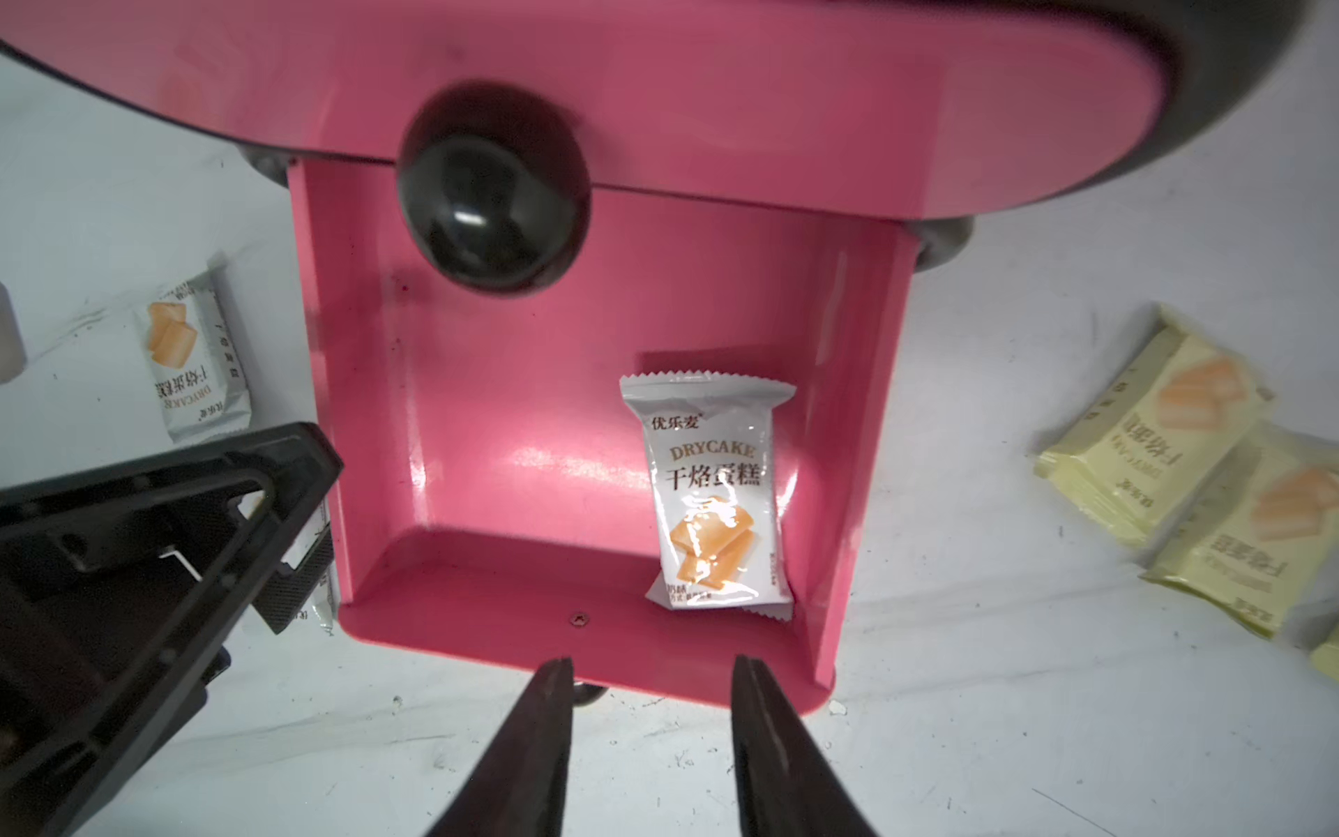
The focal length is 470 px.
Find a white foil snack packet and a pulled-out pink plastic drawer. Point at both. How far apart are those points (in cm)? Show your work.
White foil snack packet: pixel (704, 413), depth ≈ 16.3 cm
Pulled-out pink plastic drawer: pixel (495, 518), depth ≈ 19.4 cm
Difference in the image plane ≈ 9.2 cm
Depth difference = 19.4 − 16.3 = 3.1 cm
Straight-line distance = √(difference in the image plane² + depth difference²) = √(9.2² + 3.1²) = 9.7 cm
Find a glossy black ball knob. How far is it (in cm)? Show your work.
Position in the image: (490, 169)
Edges: (397, 188), (589, 188)
Size in pixels = 589 − 397 = 192 px
Actual size ≈ 3.1 cm
Depth = focal length × actual size / size in pixels = 470 × 3.1 / 192 = 7.6 cm
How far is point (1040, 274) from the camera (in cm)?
20.9
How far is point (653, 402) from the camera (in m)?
0.164
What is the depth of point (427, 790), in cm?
25.5
